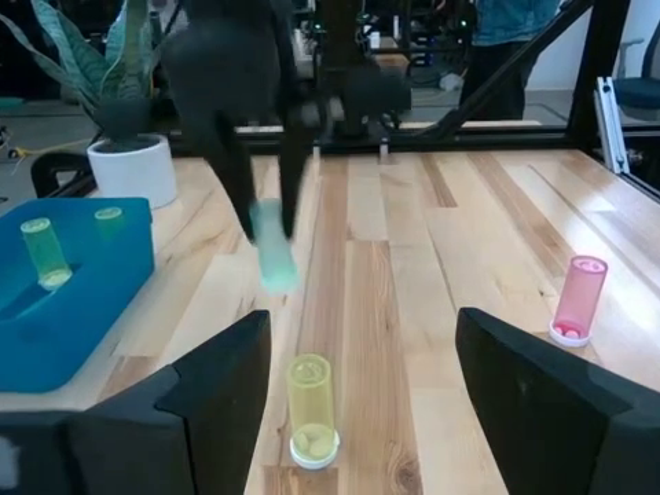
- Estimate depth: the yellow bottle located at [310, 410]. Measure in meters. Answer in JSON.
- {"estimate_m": 0.22}
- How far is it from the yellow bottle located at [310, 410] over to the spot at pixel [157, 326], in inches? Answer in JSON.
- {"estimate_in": 7}
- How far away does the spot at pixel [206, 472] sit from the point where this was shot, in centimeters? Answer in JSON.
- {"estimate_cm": 7}
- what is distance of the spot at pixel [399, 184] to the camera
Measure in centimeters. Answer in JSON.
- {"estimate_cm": 61}
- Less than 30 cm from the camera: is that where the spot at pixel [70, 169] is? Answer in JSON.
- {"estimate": false}
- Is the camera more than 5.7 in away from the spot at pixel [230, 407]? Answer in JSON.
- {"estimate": false}
